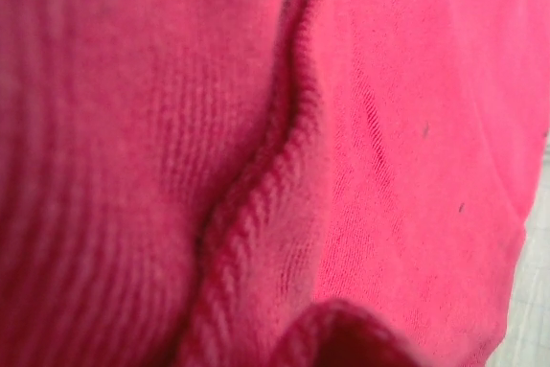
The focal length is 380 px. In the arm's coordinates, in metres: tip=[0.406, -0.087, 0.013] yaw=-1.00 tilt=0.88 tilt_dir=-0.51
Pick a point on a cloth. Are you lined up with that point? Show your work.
Cloth: at (104, 121)
Where the gripper would land if it went straight down: (272, 292)
Error right in the picture: about -0.041 m
Error up in the picture: about 0.043 m
Picture right, in the arm's axes = (cos(yaw), sin(yaw)) = (cos(-1.00), sin(-1.00)) = (0.540, -0.841)
Picture up, in the arm's axes = (-sin(yaw), cos(yaw)) = (0.841, 0.540)
Move = error right * picture right + error up * picture up = -0.041 * (0.540, -0.841) + 0.043 * (0.841, 0.540) = (0.014, 0.058) m
Goal = tip + move = (0.406, -0.087) + (0.014, 0.058) = (0.420, -0.029) m
Distance to move = sqrt(0.014^2 + 0.058^2) = 0.060 m
Lined up (within 0.02 m)? 0.060 >= 0.02, so no
